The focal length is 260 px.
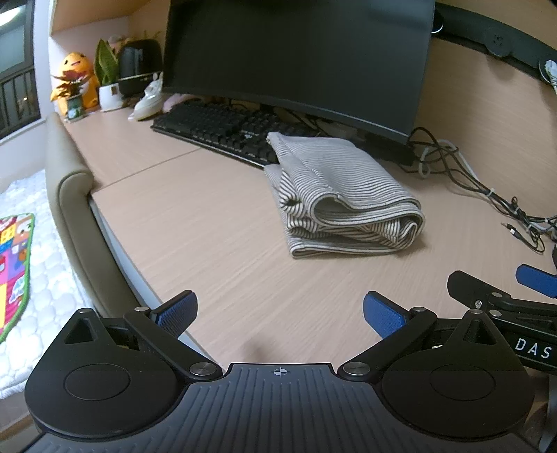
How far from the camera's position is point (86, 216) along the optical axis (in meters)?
0.362

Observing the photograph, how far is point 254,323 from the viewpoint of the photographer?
20.8 cm

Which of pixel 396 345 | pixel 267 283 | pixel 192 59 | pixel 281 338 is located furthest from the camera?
pixel 192 59

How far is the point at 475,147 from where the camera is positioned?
1.346ft

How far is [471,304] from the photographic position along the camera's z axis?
12.1 centimetres

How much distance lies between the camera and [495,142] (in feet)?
1.220

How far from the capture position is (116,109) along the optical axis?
882 millimetres

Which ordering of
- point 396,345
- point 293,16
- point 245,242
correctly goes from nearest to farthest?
1. point 396,345
2. point 245,242
3. point 293,16

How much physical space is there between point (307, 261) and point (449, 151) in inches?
13.76

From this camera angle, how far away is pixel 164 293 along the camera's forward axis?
0.733 ft

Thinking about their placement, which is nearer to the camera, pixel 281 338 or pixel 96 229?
pixel 281 338

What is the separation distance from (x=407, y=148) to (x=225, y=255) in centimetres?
43.3

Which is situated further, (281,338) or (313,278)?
(313,278)

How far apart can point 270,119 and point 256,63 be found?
0.124 metres

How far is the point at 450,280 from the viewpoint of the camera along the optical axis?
143 millimetres

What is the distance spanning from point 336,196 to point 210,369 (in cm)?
19.0

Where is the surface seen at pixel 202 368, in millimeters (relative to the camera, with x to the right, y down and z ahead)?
(-21, 38, 61)

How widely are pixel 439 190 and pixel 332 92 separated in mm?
266

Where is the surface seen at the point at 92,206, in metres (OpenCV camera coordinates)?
(-0.318, -0.036, 0.358)

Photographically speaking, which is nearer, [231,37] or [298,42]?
[298,42]

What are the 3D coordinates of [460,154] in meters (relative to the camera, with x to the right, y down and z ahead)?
(0.361, -0.148, 0.416)

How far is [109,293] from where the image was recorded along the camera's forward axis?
45.5 centimetres

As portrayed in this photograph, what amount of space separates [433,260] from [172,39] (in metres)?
0.816
